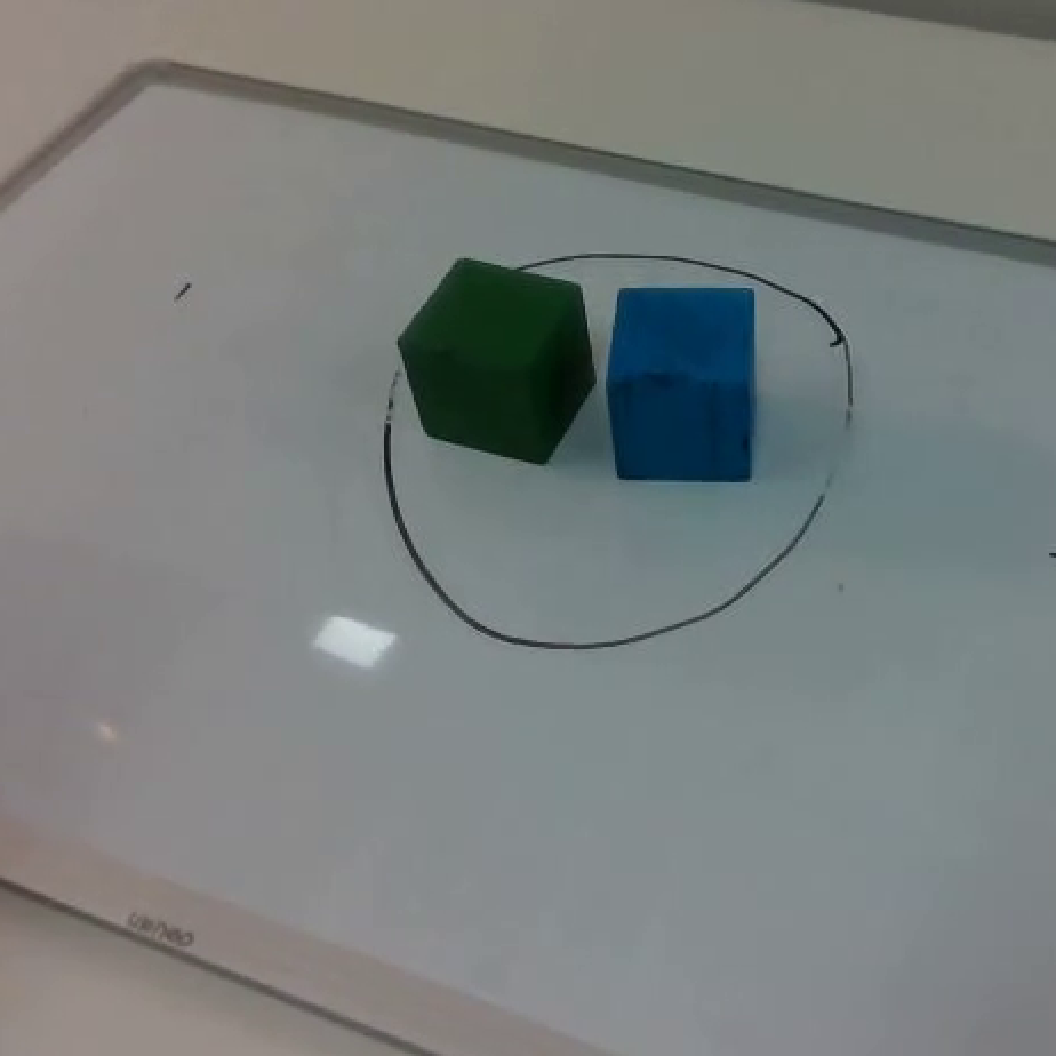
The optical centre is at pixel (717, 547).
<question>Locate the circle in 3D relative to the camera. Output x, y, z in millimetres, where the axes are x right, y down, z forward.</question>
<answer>(-55, 3, 493)</answer>
